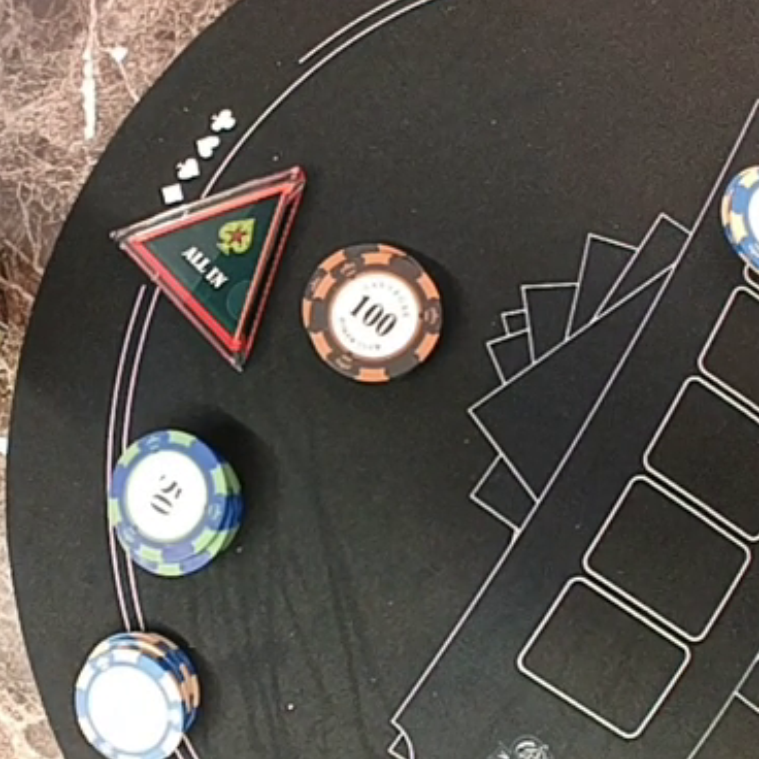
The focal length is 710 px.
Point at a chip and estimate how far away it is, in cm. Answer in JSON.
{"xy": [372, 310], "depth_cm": 20.5}
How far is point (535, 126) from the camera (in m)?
0.207
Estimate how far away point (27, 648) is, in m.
0.235
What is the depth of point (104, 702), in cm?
21.3
